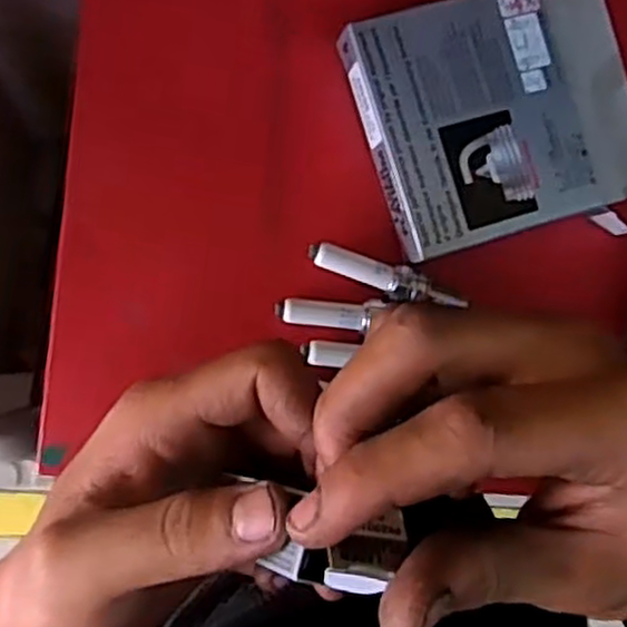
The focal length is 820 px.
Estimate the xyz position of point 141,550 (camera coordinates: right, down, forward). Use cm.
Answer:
(-4.5, 6.3, 22.2)

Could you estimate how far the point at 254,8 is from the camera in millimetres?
355

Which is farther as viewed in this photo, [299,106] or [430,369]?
[299,106]

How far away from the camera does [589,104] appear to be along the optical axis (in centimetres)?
37.5

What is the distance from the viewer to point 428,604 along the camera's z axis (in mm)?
193

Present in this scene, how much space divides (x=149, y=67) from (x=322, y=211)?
0.304ft

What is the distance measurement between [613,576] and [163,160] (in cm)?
23.1

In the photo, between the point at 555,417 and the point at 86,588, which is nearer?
the point at 555,417

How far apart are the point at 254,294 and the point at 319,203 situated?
4.9cm

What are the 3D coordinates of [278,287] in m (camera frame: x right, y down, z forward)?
(-0.015, -0.011, 0.353)

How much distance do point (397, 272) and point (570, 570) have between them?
0.160 meters

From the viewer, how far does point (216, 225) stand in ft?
1.140

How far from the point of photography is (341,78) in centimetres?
35.6

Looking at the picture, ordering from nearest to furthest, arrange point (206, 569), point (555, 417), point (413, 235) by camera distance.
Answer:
point (555, 417), point (206, 569), point (413, 235)

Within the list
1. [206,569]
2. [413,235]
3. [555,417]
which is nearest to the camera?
[555,417]

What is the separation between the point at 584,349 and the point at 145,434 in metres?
0.129

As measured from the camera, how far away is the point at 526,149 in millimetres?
342

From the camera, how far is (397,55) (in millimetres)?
335

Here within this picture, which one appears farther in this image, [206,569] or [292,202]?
[292,202]

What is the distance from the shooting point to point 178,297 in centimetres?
34.6

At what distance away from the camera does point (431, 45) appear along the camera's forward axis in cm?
33.7

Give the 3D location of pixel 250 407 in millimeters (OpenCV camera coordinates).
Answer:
(-19, 28, 245)

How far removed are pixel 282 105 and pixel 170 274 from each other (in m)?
0.087
